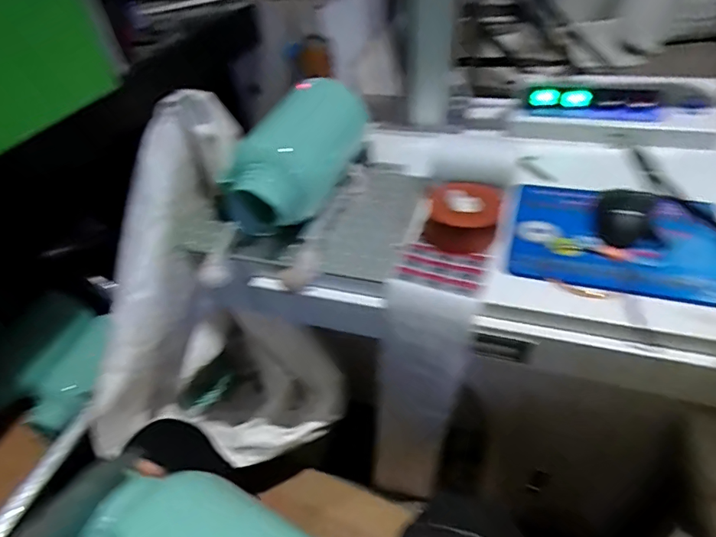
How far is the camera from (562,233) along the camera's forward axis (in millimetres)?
589

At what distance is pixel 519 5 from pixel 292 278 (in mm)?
1928

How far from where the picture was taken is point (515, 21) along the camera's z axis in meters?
1.998

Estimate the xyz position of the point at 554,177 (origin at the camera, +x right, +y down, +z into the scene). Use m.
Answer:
(0.303, -0.140, 0.690)

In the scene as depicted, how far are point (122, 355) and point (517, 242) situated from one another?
674mm

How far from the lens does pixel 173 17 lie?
96.6cm

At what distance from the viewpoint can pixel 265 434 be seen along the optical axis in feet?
2.631

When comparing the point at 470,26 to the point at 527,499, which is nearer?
the point at 527,499

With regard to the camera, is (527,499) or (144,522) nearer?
(144,522)

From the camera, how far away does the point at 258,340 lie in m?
1.037

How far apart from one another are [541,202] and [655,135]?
26.5 centimetres

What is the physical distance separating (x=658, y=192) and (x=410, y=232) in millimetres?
370

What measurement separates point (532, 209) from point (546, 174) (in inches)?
3.89

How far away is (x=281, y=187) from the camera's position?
0.564 m

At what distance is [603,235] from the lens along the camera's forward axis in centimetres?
58.3

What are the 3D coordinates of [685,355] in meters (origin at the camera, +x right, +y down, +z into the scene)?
(0.345, 0.091, 0.471)

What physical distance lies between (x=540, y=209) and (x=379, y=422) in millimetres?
432

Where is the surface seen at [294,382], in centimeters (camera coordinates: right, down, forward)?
(-15.1, 27.4, 107.2)

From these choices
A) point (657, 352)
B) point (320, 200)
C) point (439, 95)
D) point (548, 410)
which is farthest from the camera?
point (439, 95)

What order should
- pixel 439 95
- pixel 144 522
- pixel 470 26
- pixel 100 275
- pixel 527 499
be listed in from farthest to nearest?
pixel 470 26 > pixel 100 275 > pixel 439 95 > pixel 527 499 > pixel 144 522

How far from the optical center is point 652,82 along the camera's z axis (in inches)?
29.05

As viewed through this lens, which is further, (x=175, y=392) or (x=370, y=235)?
(x=175, y=392)

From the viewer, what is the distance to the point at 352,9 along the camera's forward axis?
4.769 feet
